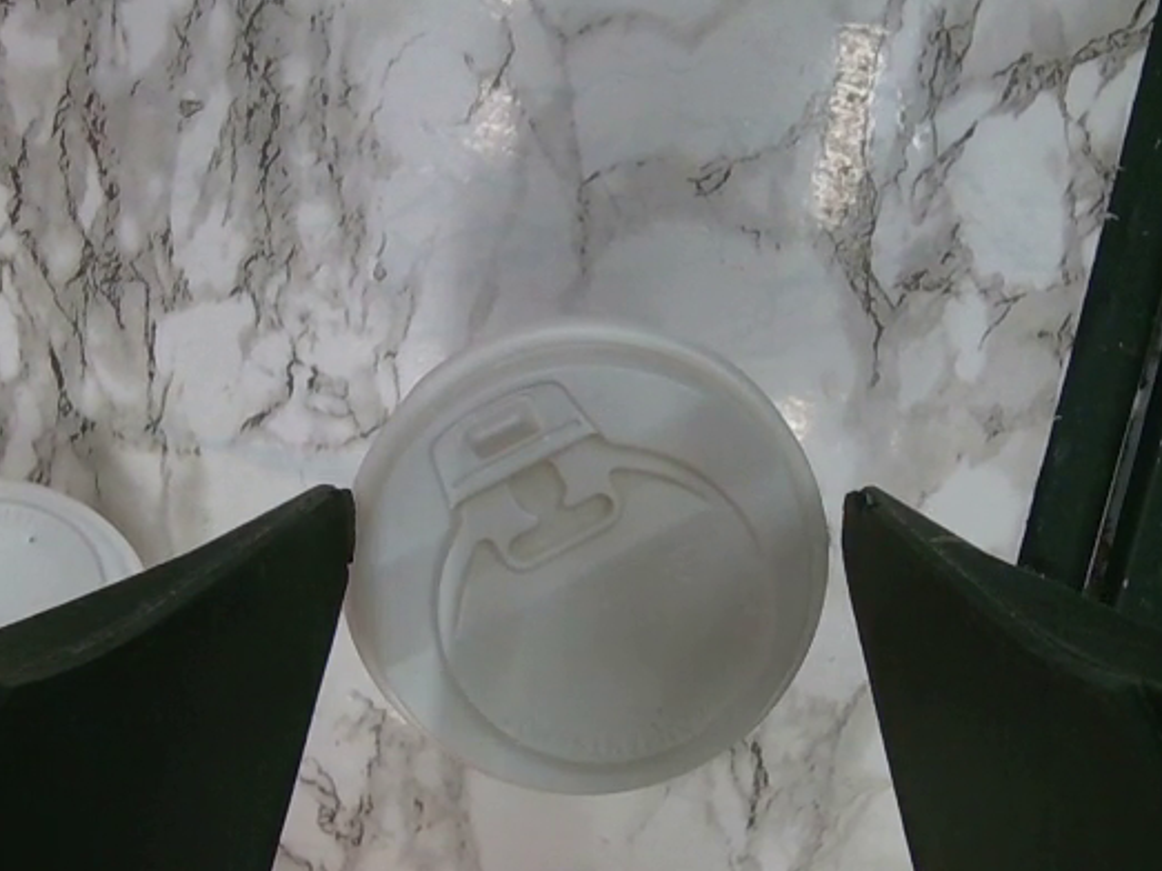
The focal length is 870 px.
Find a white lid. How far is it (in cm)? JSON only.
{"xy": [589, 576], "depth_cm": 15.2}
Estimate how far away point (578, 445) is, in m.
0.145
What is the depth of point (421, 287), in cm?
25.8
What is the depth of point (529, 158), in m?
0.255
